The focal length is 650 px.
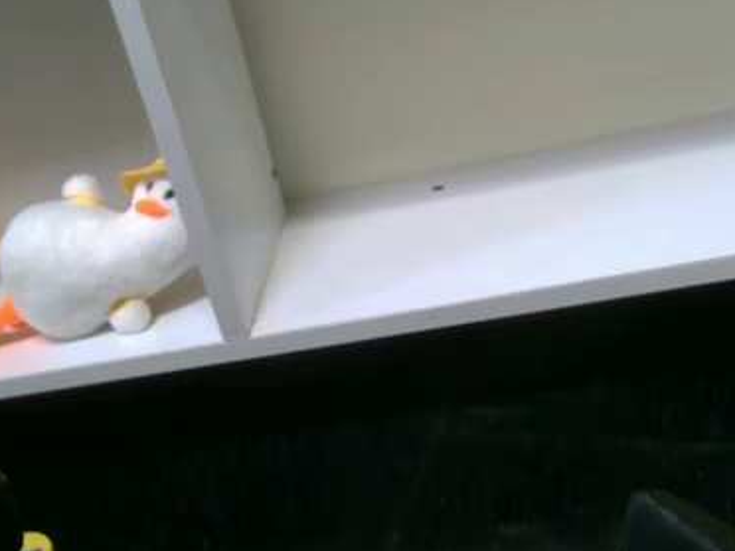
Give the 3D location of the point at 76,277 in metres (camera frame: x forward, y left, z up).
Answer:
(0.327, 0.152, -0.001)

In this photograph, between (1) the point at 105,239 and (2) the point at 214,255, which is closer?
(2) the point at 214,255

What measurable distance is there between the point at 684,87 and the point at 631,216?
0.169m

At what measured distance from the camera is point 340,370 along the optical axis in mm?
426

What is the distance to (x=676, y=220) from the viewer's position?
0.347m

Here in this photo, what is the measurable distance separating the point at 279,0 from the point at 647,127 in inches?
10.84

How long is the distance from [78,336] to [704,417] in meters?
0.332

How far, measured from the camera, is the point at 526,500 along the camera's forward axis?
0.310 m

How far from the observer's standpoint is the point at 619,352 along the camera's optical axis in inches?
15.33

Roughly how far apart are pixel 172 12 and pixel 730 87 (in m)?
0.387

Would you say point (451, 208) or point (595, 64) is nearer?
point (451, 208)

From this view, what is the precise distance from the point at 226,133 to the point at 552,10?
0.242m

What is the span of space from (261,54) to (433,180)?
149mm

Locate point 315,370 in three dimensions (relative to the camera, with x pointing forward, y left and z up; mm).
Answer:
(432, 36, -64)

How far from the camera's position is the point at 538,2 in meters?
0.441

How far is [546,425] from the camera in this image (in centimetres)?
35.0

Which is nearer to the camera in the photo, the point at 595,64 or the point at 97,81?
the point at 97,81

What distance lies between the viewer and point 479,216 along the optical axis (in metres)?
0.401

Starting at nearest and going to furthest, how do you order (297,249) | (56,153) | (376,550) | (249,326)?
(376,550) < (249,326) < (297,249) < (56,153)

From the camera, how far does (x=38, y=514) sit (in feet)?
1.188

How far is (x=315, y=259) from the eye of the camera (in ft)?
1.277

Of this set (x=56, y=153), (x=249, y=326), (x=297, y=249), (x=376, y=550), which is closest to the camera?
(x=376, y=550)

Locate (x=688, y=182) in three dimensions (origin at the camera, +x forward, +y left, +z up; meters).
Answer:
(0.386, -0.185, 0.053)
